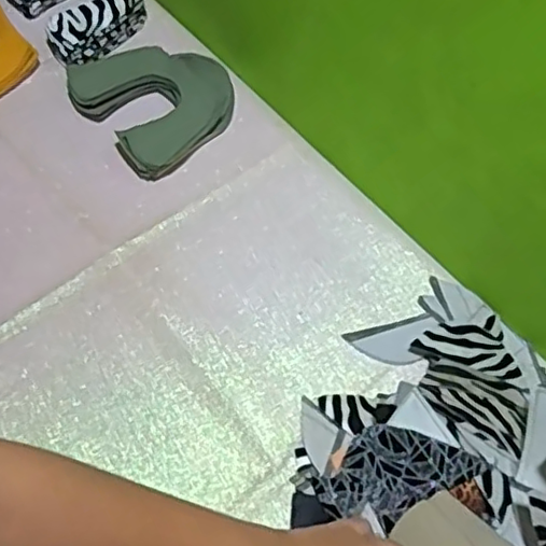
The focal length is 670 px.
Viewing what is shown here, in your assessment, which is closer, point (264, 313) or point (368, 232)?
point (264, 313)

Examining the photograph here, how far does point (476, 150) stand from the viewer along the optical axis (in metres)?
0.624

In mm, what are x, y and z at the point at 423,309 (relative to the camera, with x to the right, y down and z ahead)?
(149, 35, 703)

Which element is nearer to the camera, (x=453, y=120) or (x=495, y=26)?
(x=495, y=26)

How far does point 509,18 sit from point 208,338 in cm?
37.7

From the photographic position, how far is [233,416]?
61.6cm

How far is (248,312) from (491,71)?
307 mm

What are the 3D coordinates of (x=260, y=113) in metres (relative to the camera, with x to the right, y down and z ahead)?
(-0.016, -0.190, 0.790)

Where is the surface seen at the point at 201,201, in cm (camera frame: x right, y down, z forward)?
(-7.8, -7.8, 72.5)

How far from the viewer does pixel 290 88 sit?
0.789 metres

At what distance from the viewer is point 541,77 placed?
1.790 feet

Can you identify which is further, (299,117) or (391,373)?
(299,117)

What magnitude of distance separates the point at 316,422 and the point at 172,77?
428 millimetres

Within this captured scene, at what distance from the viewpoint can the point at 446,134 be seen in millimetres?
646

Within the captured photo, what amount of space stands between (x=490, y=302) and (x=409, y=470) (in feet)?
0.716

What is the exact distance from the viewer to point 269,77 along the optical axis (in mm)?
806

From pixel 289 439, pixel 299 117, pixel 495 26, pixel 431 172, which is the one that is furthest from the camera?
pixel 299 117

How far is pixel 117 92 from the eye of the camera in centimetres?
75.6

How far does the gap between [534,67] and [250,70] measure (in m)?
0.375

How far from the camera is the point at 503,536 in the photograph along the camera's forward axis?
565 mm

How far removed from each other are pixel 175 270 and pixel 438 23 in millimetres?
336

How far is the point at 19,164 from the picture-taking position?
0.714 meters

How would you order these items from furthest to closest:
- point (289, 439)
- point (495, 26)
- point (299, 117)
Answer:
1. point (299, 117)
2. point (289, 439)
3. point (495, 26)
